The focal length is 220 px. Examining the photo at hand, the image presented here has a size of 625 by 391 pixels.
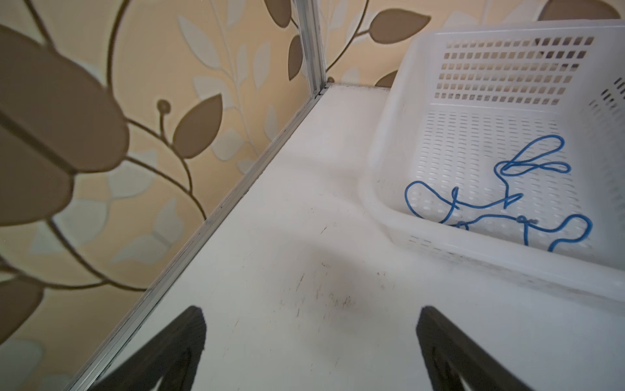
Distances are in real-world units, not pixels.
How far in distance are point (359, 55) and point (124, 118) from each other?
0.446m

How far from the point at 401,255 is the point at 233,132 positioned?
30.2cm

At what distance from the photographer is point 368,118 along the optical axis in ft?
1.340

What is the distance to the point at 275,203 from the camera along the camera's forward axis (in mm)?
327

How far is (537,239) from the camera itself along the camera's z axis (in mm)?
229

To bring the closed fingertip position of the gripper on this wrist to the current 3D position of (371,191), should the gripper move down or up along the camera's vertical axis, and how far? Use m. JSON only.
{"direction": "up", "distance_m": 0.053}

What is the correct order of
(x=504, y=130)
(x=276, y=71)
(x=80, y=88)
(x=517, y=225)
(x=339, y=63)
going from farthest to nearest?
(x=339, y=63) > (x=276, y=71) > (x=504, y=130) > (x=517, y=225) > (x=80, y=88)

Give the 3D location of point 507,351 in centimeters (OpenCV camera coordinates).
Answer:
(16.5, 12.3, 18.4)

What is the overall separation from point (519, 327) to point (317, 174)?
0.272 m

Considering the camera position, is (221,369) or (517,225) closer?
(221,369)

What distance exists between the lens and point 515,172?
0.283 meters

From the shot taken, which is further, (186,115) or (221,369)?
(186,115)

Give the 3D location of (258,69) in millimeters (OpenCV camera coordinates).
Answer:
(-91, -201, 375)

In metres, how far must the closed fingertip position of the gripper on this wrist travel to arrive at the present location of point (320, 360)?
0.142

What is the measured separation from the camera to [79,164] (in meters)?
0.206

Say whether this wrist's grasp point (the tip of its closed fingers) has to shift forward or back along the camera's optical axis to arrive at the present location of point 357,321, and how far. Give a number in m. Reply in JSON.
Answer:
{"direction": "forward", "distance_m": 0.121}

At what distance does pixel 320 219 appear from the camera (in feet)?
0.966

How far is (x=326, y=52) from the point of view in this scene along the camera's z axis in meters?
0.506

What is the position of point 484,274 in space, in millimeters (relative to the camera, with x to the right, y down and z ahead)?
(176, 75, 221)

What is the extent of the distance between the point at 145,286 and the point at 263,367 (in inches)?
8.08

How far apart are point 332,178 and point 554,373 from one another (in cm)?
27.8

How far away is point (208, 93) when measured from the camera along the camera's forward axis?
0.303m

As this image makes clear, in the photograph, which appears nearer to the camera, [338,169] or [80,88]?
[80,88]

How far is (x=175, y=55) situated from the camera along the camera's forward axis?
254 mm

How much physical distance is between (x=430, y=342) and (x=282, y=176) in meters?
0.301

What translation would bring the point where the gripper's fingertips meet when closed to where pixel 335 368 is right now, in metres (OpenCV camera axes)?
(0.021, 0.096, 0.101)

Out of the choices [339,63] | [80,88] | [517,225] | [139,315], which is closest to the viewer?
[80,88]
